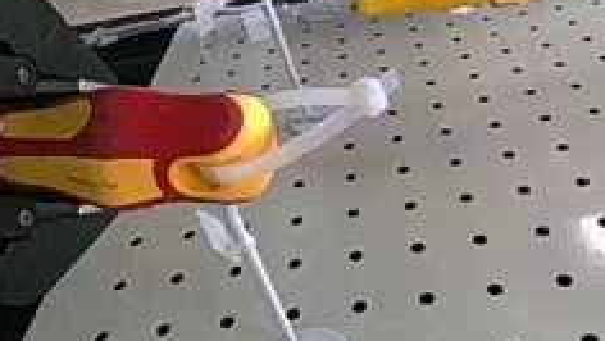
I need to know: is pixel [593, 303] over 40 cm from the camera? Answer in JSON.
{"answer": false}
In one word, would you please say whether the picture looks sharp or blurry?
Blurry
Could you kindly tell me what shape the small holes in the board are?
The holes are round.
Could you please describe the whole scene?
A red and yellow tool handle with a whitish plastic tie looped through its end is at the left, between dark gripper parts. Behind it is a pale board covered in rows of small dark holes, with thin white plastic pieces on it. Part of a yellow object is visible at the top edge.
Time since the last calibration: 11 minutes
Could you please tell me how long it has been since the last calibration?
11 minutes
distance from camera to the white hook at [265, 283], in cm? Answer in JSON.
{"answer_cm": 18.8}
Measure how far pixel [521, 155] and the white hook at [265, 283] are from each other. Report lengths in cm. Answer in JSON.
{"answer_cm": 17.6}
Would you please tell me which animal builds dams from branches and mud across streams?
The beaver
